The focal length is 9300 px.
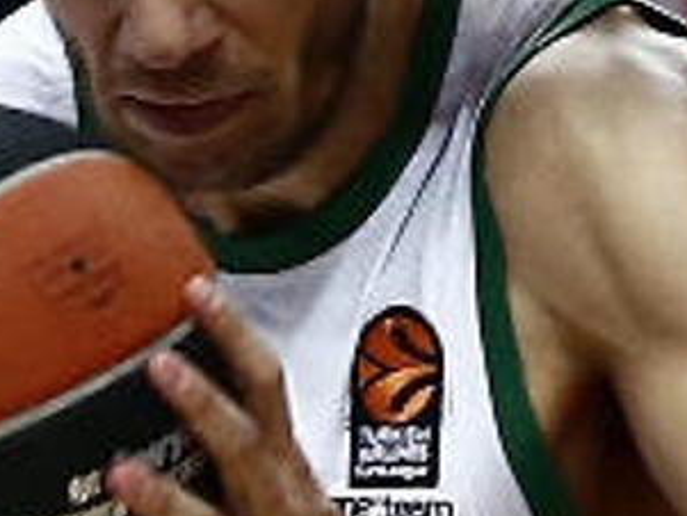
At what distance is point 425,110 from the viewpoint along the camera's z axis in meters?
7.91

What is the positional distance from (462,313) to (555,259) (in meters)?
0.13

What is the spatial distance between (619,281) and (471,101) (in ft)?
1.54

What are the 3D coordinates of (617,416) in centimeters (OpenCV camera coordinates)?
(23, 13, 774)

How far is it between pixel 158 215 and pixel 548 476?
0.97 metres

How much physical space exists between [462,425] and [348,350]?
0.16 meters

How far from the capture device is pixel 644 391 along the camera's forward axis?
24.5 ft

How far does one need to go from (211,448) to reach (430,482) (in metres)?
1.33

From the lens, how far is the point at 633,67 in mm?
7720

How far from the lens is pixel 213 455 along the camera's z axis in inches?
250

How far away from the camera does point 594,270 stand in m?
7.53

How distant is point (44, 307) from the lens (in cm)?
655

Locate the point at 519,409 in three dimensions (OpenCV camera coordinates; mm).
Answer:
(143, 124, 7594)

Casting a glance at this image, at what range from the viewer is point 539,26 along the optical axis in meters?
7.95

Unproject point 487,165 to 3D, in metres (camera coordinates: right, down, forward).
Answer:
(0.12, -0.08, 7.75)

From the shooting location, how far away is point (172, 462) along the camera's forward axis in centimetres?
642

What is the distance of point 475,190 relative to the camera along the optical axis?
7.76 metres

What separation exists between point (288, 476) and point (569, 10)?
5.42ft
